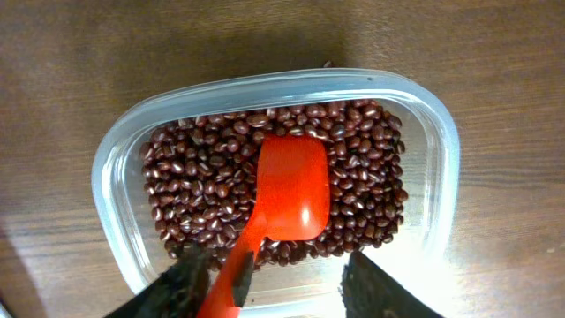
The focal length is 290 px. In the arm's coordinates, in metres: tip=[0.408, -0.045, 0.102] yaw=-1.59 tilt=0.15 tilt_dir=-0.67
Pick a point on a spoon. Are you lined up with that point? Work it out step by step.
Spoon: pixel (291, 211)
Spot straight below the gripper: (272, 208)
Offset right in the picture ≈ 0.009 m
Offset up in the picture ≈ -0.002 m
Picture right, in the arm's axes = (cos(yaw), sin(yaw)) = (cos(-1.59), sin(-1.59)) = (-0.019, -1.000)
Picture up, in the arm's axes = (-sin(yaw), cos(yaw)) = (1.000, -0.019)
Move = offset right × picture right + offset up × picture up = 0.009 × (-0.019, -1.000) + (-0.002) × (1.000, -0.019) = (-0.002, -0.009) m
Target = tip + move = (0.408, -0.045) + (-0.002, -0.009) = (0.406, -0.054) m
Distance to move = √((-0.002)² + (-0.009)²) = 0.009 m
Lined up (within 0.02 m)? 0.009 < 0.02, so yes
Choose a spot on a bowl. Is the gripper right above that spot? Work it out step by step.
Bowl: pixel (295, 290)
Spot straight below the gripper: (272, 208)
Offset right in the picture ≈ 0.022 m
Offset up in the picture ≈ -0.118 m
Picture right, in the arm's axes = (cos(yaw), sin(yaw)) = (cos(-1.59), sin(-1.59)) = (-0.019, -1.000)
Picture up, in the arm's axes = (-sin(yaw), cos(yaw)) = (1.000, -0.019)
Move = offset right × picture right + offset up × picture up = 0.022 × (-0.019, -1.000) + (-0.118) × (1.000, -0.019) = (-0.118, -0.020) m
Target = tip + move = (0.408, -0.045) + (-0.118, -0.020) = (0.290, -0.065) m
Distance to move = √((-0.118)² + (-0.020)²) = 0.120 m
Lined up (within 0.02 m)? 0.120 ≥ 0.02, so no
